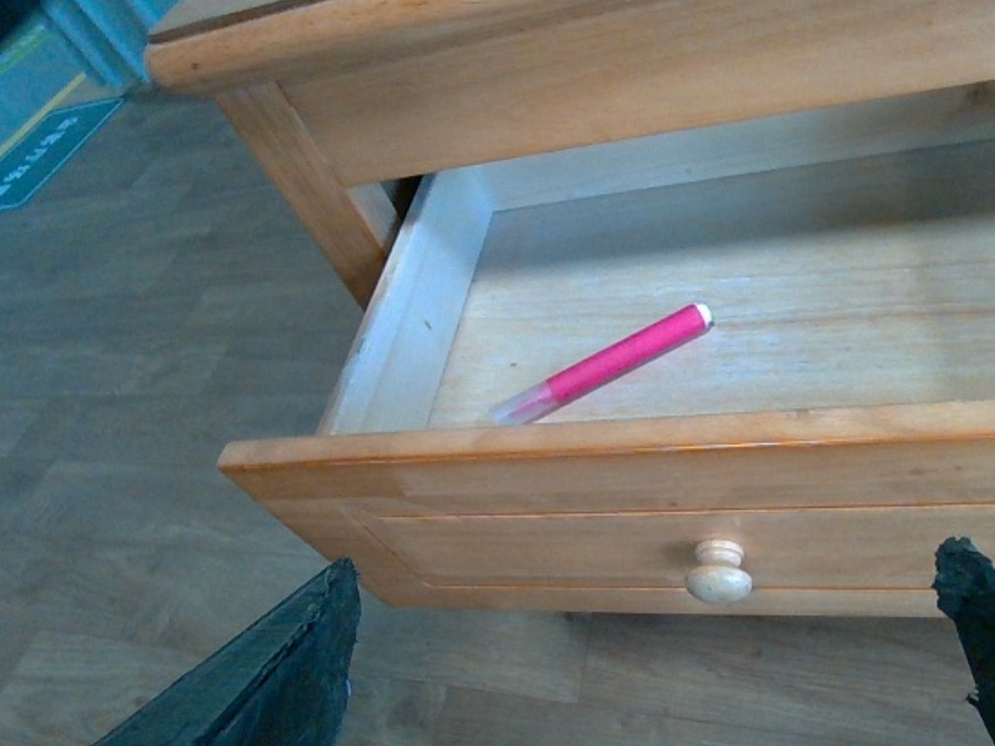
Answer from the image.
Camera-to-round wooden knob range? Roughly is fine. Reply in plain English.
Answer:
It's roughly 27 centimeters from the lens.
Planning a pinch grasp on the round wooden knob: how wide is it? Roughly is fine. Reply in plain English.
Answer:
I'd put it at 2 centimeters.
